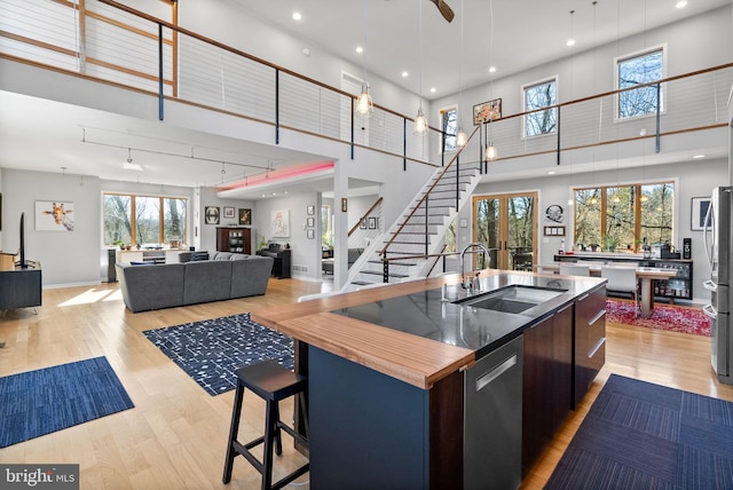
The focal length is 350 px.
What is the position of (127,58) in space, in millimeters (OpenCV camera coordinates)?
(-4243, -3307, 6145)

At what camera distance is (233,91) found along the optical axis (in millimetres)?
6750

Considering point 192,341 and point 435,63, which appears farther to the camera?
point 435,63

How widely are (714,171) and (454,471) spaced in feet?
26.7

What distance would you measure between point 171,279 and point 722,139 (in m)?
9.26

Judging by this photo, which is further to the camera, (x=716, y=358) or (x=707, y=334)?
(x=707, y=334)

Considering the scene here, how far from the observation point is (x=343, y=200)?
636 centimetres

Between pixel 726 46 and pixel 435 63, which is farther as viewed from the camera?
pixel 435 63

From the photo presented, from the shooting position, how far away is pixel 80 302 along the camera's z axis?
6629 millimetres

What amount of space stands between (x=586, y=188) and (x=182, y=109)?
8.05 meters

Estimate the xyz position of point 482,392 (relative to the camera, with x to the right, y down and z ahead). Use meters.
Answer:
(0.47, 0.60, 1.41)

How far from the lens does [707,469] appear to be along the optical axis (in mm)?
2037

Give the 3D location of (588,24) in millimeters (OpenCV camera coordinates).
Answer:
(4421, -4398, 6898)

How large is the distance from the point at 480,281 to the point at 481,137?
267 inches

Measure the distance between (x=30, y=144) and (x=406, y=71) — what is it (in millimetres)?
7908

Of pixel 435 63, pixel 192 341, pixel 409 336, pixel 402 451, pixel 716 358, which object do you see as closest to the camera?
pixel 402 451

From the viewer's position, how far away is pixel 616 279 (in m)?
5.61

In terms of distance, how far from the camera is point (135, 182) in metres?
10.1

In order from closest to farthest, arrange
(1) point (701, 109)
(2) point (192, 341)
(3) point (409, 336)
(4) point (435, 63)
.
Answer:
1. (3) point (409, 336)
2. (2) point (192, 341)
3. (1) point (701, 109)
4. (4) point (435, 63)

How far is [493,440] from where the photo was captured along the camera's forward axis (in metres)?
1.50

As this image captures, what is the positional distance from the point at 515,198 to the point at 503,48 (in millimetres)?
3496

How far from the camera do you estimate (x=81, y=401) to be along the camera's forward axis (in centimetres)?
284

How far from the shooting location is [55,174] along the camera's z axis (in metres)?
8.33
